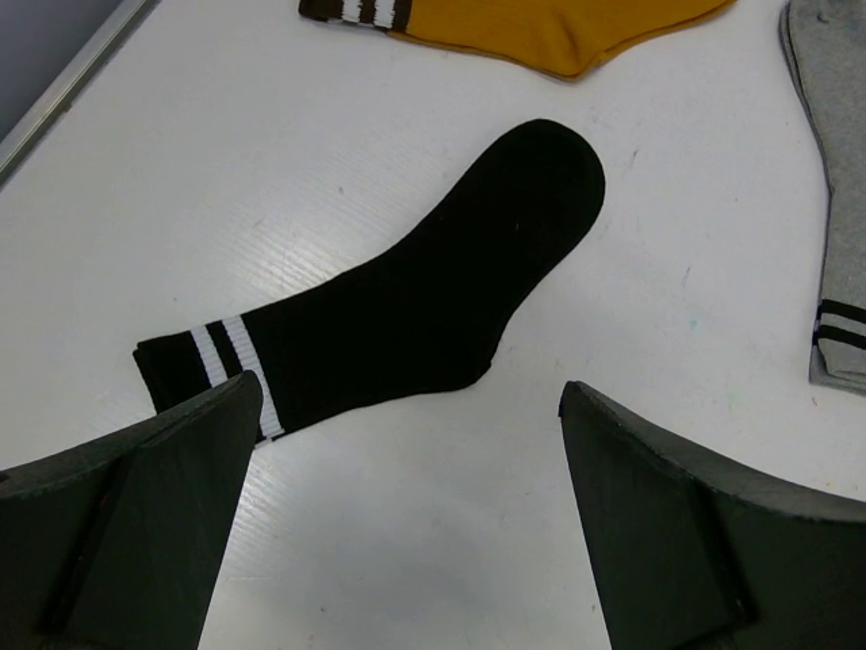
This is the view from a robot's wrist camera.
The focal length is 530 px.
Dragging a cursor across the photo from the right edge to the left edge, which would it pass first, the partly black sock @ x=410, y=324 or the mustard-yellow sock @ x=558, y=37? the mustard-yellow sock
After rotating the image a quarter turn to the left, would the partly black sock @ x=410, y=324 sit below or above the mustard-yellow sock @ x=558, y=37? below
